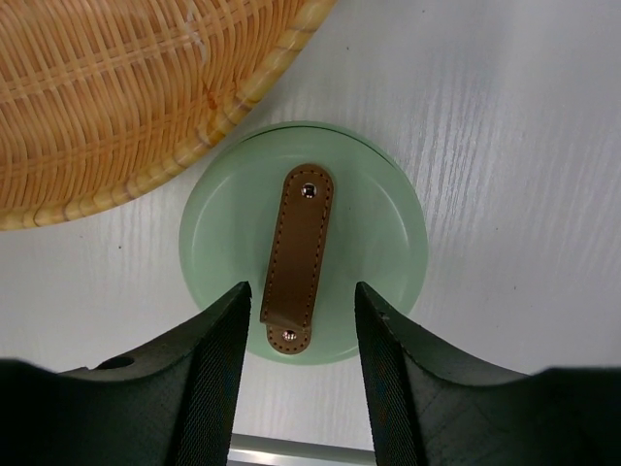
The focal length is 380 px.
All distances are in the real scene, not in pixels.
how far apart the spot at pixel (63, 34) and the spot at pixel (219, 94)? 0.073 m
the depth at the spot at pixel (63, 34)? 0.147 m
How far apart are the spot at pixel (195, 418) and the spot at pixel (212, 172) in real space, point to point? 0.100 m
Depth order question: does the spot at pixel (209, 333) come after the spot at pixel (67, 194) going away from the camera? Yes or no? no
